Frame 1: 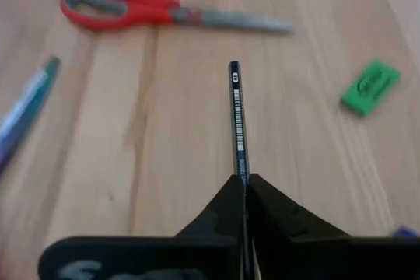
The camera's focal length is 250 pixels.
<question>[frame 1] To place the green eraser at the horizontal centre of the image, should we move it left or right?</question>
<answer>left</answer>
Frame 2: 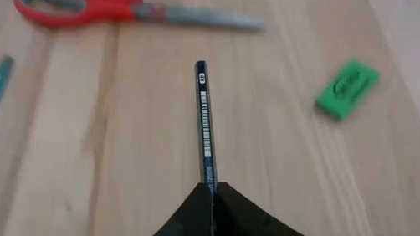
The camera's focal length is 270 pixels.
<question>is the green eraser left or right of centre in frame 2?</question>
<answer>right</answer>
